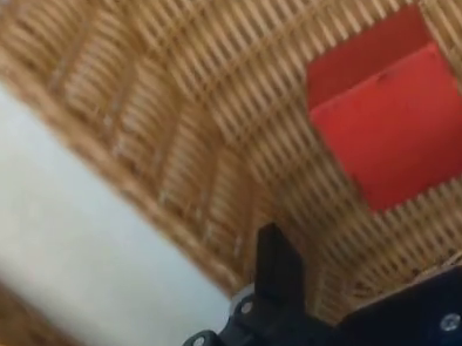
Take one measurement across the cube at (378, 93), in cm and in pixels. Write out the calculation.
Real size ≈ 6.7 cm
Endpoints: (349, 38), (429, 186)
Size in the image = √((429 - 349)² + (186 - 38)²) = 168 px
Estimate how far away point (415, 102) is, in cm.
25.1
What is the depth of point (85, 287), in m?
0.380
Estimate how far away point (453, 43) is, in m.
0.290
